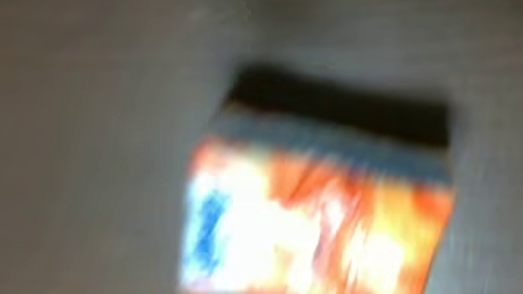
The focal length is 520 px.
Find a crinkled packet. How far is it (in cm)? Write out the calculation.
Location: (320, 197)
Opposite edges: (188, 192), (439, 239)
Span in the image = sqrt((439 - 188)^2 + (239 - 192)^2) = 255 px
Real span: about 6.5 cm
Distance = focal length * real span / span in the image = 520 * 6.5 / 255 = 13.3 cm
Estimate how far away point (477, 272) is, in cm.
17.5
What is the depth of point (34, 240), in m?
0.189
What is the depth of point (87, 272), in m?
0.193
